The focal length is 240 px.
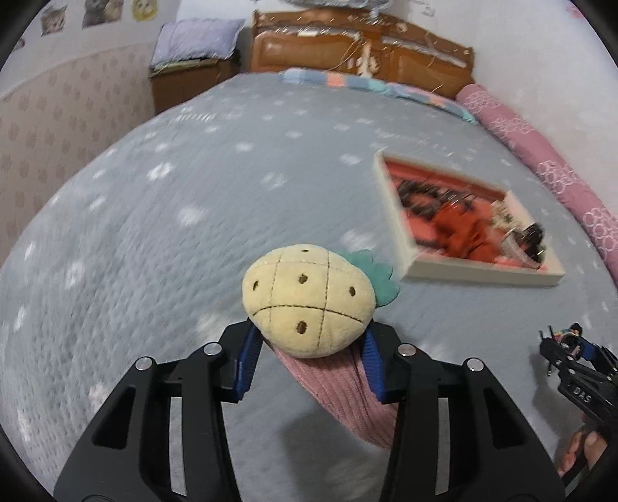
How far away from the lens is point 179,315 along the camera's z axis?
0.175m

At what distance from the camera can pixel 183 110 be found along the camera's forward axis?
0.633 metres

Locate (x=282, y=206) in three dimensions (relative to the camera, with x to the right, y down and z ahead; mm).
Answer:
(-33, -49, 294)

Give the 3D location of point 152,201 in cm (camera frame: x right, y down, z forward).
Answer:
(-21.6, -6.1, 27.5)

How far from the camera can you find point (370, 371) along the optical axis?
78 millimetres

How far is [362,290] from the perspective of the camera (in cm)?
9.4

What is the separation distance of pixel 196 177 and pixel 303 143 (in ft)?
0.738

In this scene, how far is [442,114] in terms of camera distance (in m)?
1.046

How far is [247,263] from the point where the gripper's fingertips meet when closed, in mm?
113

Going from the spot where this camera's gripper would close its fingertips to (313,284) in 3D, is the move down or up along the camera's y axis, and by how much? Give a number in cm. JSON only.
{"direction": "up", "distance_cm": 2.0}

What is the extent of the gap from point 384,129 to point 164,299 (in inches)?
25.97

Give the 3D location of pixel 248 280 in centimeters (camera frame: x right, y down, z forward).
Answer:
(-2.6, 1.5, 9.9)

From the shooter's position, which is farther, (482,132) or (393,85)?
(393,85)

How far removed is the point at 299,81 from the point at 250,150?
1014mm

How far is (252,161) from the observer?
1.225 feet

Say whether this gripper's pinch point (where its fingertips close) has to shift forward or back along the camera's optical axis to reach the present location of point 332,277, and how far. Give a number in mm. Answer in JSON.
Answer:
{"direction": "back", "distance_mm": 38}

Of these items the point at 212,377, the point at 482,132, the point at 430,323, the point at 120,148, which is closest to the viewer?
the point at 212,377

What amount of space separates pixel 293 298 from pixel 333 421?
11.7cm

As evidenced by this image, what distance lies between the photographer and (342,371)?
0.093 meters

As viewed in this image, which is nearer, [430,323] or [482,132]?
[430,323]

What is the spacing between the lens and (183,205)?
0.276 meters

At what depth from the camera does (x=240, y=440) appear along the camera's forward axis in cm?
11.7

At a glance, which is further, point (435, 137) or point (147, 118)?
point (147, 118)

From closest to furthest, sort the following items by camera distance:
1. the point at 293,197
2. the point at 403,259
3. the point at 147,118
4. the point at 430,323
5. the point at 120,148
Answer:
1. the point at 430,323
2. the point at 403,259
3. the point at 293,197
4. the point at 120,148
5. the point at 147,118

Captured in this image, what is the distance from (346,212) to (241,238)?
0.135 m

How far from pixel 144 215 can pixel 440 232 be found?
365mm

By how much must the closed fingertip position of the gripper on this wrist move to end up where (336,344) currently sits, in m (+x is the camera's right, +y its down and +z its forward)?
(0.011, 0.003, -0.046)
